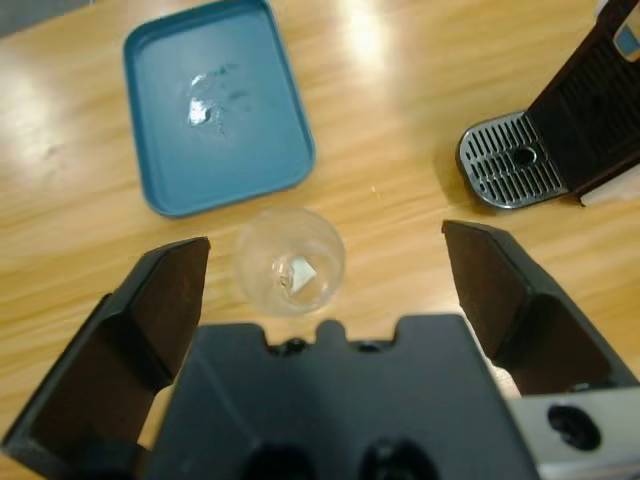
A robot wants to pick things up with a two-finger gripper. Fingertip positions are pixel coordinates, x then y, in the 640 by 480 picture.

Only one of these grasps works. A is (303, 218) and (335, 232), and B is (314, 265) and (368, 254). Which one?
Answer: B

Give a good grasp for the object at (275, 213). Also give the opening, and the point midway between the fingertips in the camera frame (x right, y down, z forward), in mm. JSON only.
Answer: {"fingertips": [[308, 241], [336, 214]], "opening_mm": 36, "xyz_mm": [-4, -29, 274]}

